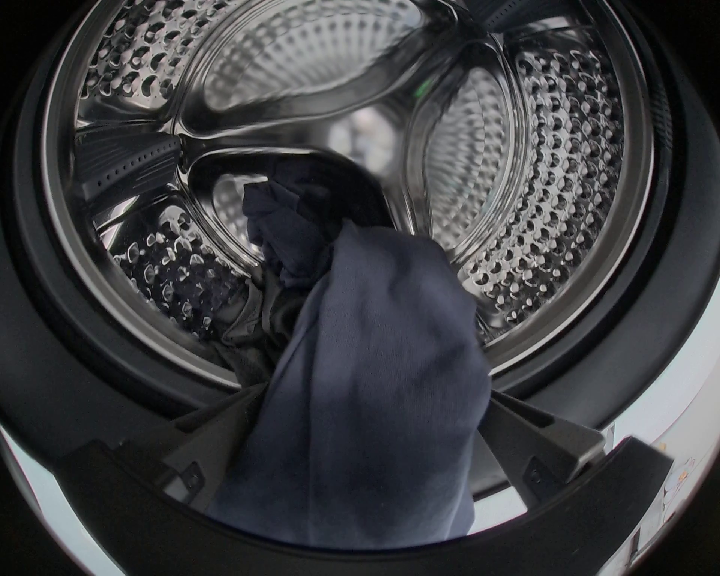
Tell me the distance from the camera to the point at (224, 257). Answer in millimetres.
=> 242 mm
Tell me the distance from the camera to the point at (307, 127). Answer in millimetres.
=> 165 mm
Tell me the distance from the camera to the point at (425, 120). Answer in millimetres.
=> 168 mm
